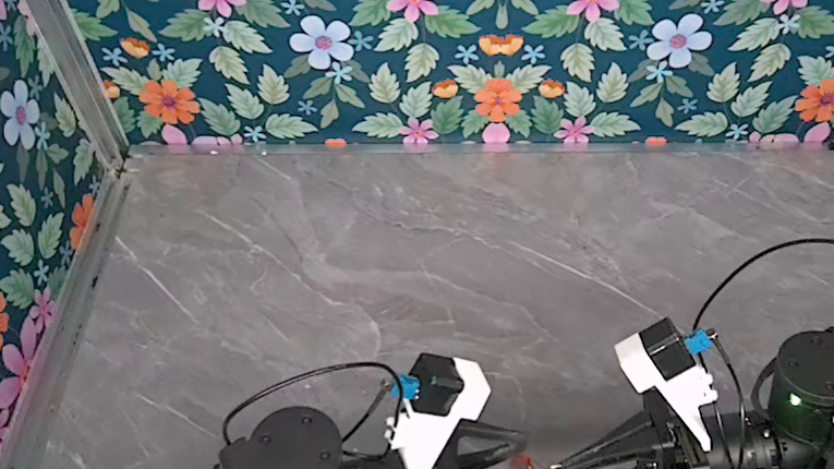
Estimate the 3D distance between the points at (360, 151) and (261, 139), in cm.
15.8
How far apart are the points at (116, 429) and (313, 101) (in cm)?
53.3
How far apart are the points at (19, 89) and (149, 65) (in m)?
0.180
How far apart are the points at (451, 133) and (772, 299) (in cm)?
52.7
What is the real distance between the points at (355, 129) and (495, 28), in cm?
27.3
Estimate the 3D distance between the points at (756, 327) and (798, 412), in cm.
53.3
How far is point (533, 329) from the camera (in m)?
1.035
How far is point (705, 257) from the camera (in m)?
1.109
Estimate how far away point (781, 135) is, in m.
1.252
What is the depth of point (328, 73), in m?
1.160
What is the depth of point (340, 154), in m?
1.235
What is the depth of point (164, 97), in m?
1.193
